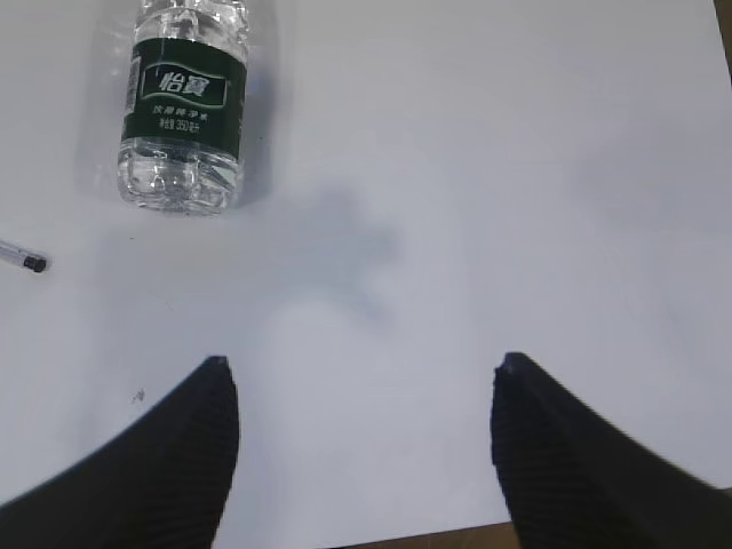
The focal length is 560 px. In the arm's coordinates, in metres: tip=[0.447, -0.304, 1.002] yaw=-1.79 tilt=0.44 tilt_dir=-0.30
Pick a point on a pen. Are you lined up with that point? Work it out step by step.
Pen: pixel (12, 254)
Spot straight below the gripper: (342, 300)
Offset right in the picture ≈ -0.193 m
Offset up in the picture ≈ 0.028 m
Picture right, in the arm's axes = (cos(yaw), sin(yaw)) = (cos(-1.79), sin(-1.79)) = (-0.217, -0.976)
Picture up, in the arm's axes = (-sin(yaw), cos(yaw)) = (0.976, -0.217)
Move = offset right × picture right + offset up × picture up = -0.193 × (-0.217, -0.976) + 0.028 × (0.976, -0.217) = (0.069, 0.182) m
Goal = tip + move = (0.447, -0.304) + (0.069, 0.182) = (0.516, -0.122) m
Length of the move = √(0.069² + 0.182²) = 0.195 m
Lined up (within 0.02 m)? 0.195 ≥ 0.02, so no
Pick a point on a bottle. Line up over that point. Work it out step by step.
Bottle: pixel (181, 162)
Spot straight below the gripper: (342, 300)
Offset right in the picture ≈ -0.084 m
Offset up in the picture ≈ 0.074 m
Picture right, in the arm's axes = (cos(yaw), sin(yaw)) = (cos(-1.79), sin(-1.79)) = (-0.217, -0.976)
Picture up, in the arm's axes = (-sin(yaw), cos(yaw)) = (0.976, -0.217)
Move = offset right × picture right + offset up × picture up = -0.084 × (-0.217, -0.976) + 0.074 × (0.976, -0.217) = (0.090, 0.066) m
Goal = tip + move = (0.447, -0.304) + (0.090, 0.066) = (0.537, -0.238) m
Length of the move = √(0.090² + 0.066²) = 0.112 m
Lined up to begin with (within 0.02 m)? 0.112 ≥ 0.02, so no
